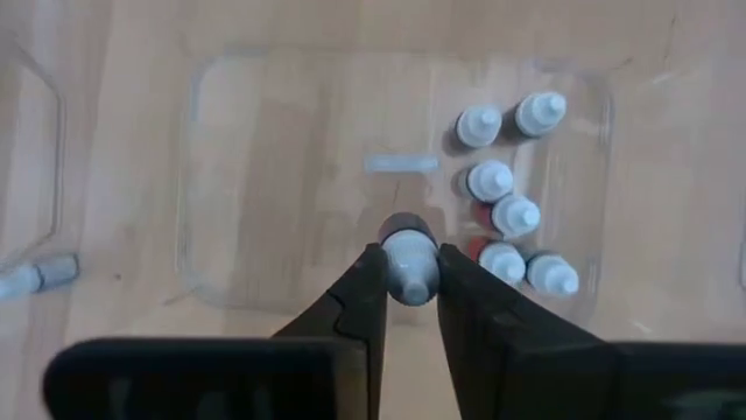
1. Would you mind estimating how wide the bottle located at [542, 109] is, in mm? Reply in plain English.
Edge to edge, the bottle located at [542, 109] spans 22 mm.
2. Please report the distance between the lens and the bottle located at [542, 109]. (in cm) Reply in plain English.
The z-distance from the camera to the bottle located at [542, 109] is 15.2 cm.
